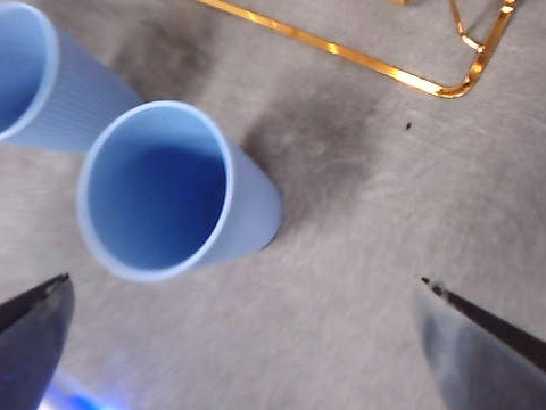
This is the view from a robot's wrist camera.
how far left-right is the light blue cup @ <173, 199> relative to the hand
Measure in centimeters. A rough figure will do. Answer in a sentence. The side-to-side move that centers the gripper on the light blue cup @ <173, 199> is 5 centimeters left.
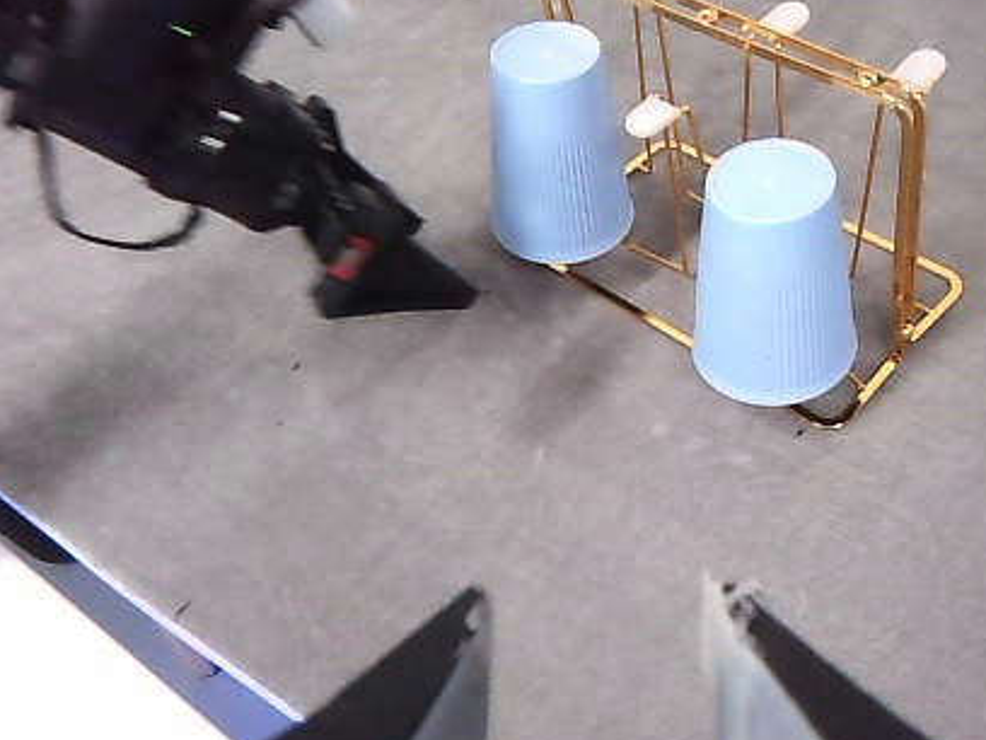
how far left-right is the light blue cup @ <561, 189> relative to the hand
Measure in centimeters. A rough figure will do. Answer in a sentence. The side-to-side move that centers the gripper on the light blue cup @ <561, 189> is 3 centimeters left.
